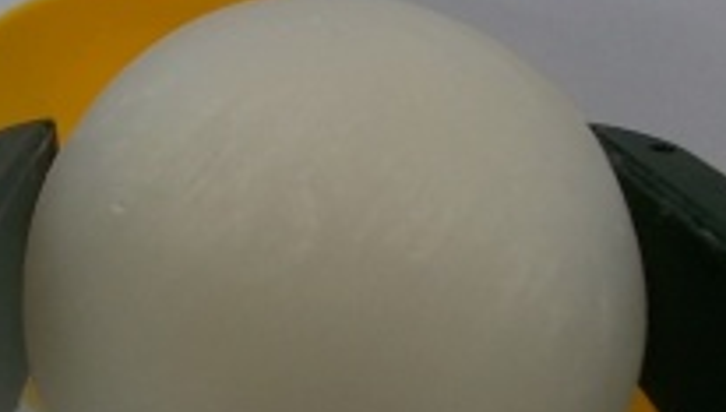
Give me the range from the camera to the spot at pixel (223, 227).
(A) 11.7 cm
(B) 4.3 cm
(C) 7.1 cm
(D) 2.6 cm
=> (C)
Find the real distance, not the image one, between the yellow egg cup near (33, 47) and the white egg near (333, 283).
(A) 15.9 cm
(B) 7.7 cm
=> (B)
Estimate the distance from the camera to the white egg near (333, 283).
(A) 4.9 cm
(B) 3.4 cm
(C) 10.3 cm
(D) 7.1 cm
=> (D)
how far away is the yellow egg cup near (33, 47) from the camera in this shot
(A) 25.8 cm
(B) 11.8 cm
=> (B)
What's the depth to the spot at pixel (611, 220)?
(A) 8.4 cm
(B) 14.7 cm
=> (A)
For this image, determine the depth of the spot at pixel (706, 301).
(A) 8.0 cm
(B) 3.7 cm
=> (A)
Is the gap between the camera and the spot at pixel (199, 1) smaller than 30 cm?
(A) Yes
(B) No
=> (A)
Now find how far the spot at pixel (456, 128) is from the spot at pixel (706, 301).
(A) 0.5 cm
(B) 0.8 cm
(C) 2.9 cm
(D) 1.6 cm
=> (C)
